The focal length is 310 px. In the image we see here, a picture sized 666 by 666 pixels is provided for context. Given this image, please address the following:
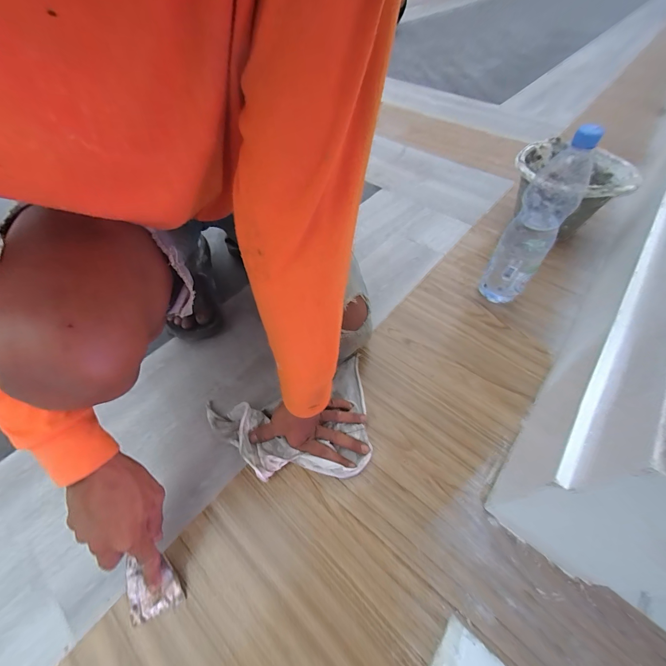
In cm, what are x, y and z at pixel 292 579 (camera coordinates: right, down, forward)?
(-5.2, 32.1, 40.1)

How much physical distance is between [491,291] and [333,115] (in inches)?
23.16

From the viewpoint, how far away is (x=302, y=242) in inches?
9.42

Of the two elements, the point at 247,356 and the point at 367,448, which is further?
the point at 247,356

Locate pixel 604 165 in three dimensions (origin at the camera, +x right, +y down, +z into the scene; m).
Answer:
(0.717, -0.444, 0.813)

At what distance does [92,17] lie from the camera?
0.15 m

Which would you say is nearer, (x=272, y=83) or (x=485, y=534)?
(x=272, y=83)

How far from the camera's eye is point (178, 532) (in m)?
0.43

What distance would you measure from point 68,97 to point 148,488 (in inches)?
14.57

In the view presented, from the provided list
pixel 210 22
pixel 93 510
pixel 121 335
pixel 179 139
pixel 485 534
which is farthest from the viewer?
pixel 485 534

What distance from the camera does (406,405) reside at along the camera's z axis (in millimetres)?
544

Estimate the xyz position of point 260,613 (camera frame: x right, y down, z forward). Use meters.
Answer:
(-0.090, 0.348, 0.382)

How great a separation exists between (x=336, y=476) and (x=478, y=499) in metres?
0.21

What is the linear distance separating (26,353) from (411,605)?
1.588 ft

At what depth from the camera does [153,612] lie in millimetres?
379

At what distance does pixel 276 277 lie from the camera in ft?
0.86

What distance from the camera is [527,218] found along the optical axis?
1.789 feet

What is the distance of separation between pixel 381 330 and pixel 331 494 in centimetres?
32.7

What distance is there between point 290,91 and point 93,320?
0.701 ft

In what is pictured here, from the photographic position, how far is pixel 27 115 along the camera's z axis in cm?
17.5

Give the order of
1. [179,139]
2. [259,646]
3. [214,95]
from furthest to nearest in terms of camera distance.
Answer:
[259,646] > [179,139] > [214,95]

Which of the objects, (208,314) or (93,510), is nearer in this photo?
(93,510)

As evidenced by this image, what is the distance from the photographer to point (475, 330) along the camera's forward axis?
0.64m
